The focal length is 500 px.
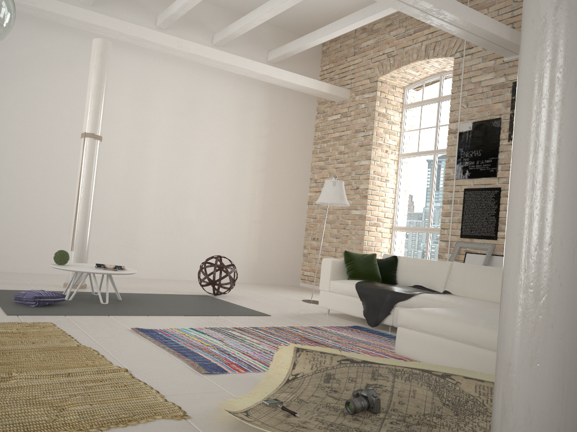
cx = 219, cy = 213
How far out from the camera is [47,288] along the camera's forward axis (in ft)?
19.2

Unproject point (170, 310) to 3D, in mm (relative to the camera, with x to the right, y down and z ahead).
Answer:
(-495, 989, 5096)

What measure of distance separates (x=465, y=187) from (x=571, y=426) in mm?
6120

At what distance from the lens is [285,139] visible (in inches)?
374

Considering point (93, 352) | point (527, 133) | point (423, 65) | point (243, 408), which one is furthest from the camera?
point (423, 65)

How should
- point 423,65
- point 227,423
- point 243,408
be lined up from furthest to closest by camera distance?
point 423,65 > point 243,408 > point 227,423

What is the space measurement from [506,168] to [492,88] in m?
1.13

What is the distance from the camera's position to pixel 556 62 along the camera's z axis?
1.42 meters

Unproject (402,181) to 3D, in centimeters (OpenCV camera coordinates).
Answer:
(317, -55, 871)

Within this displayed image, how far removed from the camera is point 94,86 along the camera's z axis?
20.3ft

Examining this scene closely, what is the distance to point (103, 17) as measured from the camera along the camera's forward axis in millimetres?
6851

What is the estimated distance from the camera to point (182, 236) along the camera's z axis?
8468 mm

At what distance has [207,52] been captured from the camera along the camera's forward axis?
7638mm

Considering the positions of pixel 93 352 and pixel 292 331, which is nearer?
pixel 93 352

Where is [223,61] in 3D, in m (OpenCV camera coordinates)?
(0.07, -2.36, 7.78)

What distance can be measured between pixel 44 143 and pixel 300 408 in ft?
19.8

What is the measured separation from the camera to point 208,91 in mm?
8685

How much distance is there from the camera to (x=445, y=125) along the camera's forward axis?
8057mm

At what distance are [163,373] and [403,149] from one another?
7.14 metres

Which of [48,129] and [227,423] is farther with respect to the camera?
[48,129]

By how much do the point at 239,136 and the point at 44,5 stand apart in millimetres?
3869

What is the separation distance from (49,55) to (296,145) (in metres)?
4.66

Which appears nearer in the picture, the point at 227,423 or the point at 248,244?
the point at 227,423
